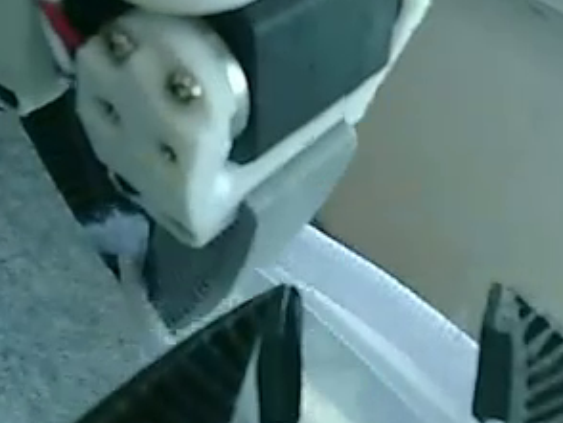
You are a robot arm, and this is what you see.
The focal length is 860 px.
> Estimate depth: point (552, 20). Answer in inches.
21.0 inches
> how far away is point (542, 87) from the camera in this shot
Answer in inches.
21.1 inches
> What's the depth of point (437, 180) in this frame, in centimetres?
60.0 centimetres
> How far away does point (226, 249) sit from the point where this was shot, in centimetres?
14.8 centimetres
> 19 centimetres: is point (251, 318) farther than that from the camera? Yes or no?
no
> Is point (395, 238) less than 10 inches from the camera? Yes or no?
no
